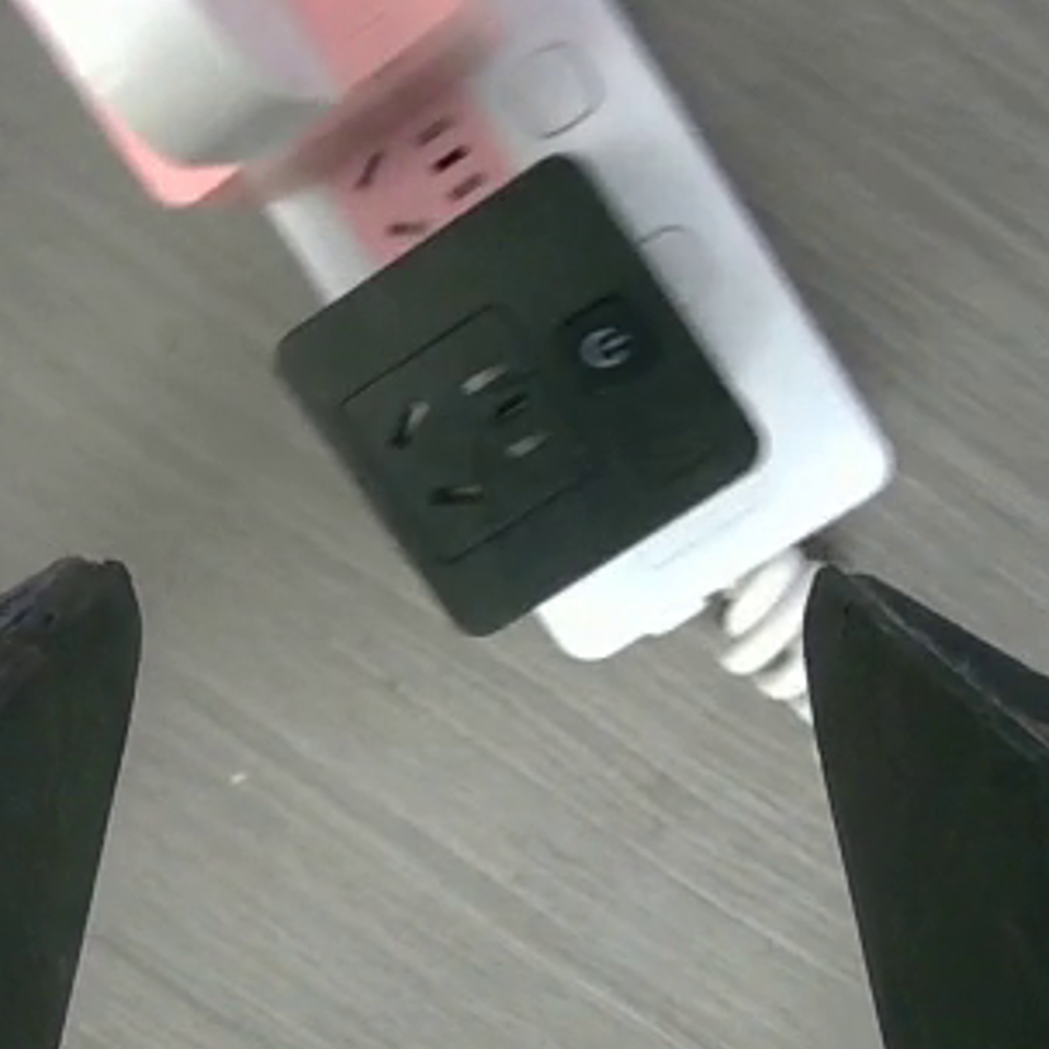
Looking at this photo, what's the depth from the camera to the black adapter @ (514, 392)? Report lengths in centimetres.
21.3 centimetres.

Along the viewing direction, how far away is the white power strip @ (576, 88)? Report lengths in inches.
10.4 inches.

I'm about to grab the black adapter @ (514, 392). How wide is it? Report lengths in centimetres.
5.7 centimetres.

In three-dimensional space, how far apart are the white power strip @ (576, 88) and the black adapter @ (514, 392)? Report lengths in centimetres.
8.0 centimetres.

